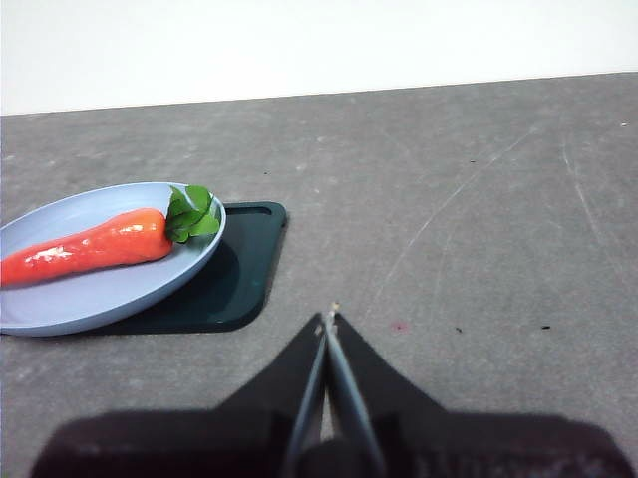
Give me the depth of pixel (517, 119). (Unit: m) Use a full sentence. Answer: Looking through the camera, pixel (517, 119) is about 0.569 metres away.
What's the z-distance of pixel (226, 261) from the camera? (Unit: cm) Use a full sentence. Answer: Pixel (226, 261) has a depth from the camera of 36.1 centimetres.
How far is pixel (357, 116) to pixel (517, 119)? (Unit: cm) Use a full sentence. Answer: distance from pixel (357, 116) to pixel (517, 119) is roughly 20.9 centimetres
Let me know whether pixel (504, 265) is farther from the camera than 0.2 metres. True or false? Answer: True
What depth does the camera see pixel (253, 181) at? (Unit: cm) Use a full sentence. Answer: Pixel (253, 181) has a depth from the camera of 48.9 centimetres.
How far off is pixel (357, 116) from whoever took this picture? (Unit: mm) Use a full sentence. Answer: Pixel (357, 116) is at a depth of 633 millimetres.
